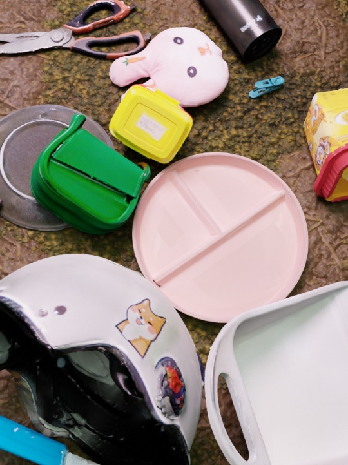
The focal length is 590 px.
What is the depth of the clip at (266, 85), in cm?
85.3
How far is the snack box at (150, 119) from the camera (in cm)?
76.3
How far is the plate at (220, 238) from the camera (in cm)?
77.0
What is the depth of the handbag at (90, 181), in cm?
73.1
